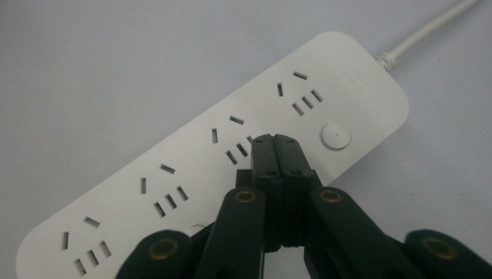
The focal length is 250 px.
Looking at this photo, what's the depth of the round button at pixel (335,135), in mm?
127 millimeters

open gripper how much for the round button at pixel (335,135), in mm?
14 millimeters

